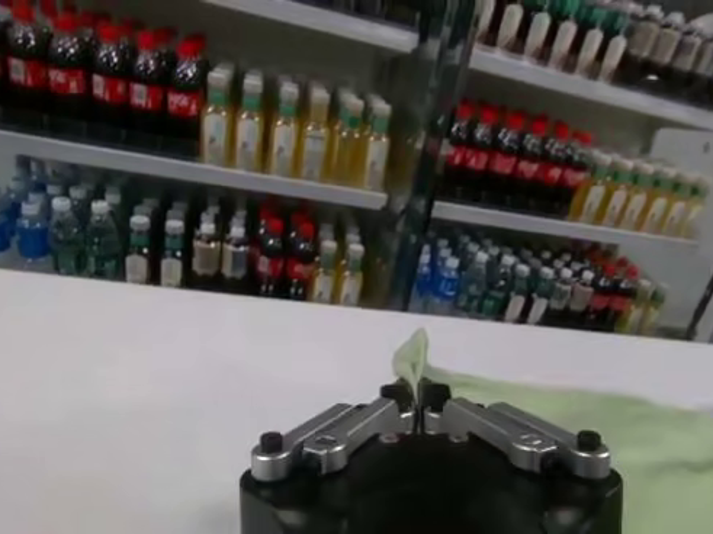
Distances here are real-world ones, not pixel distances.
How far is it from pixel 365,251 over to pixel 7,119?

Somewhere around 0.81 m.

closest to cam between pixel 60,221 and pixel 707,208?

Pixel 60,221, I think.

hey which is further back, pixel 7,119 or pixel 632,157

That's pixel 632,157.

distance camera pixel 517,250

Looks like 1.46 m.

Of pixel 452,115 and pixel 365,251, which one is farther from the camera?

Pixel 365,251, it's more distant.

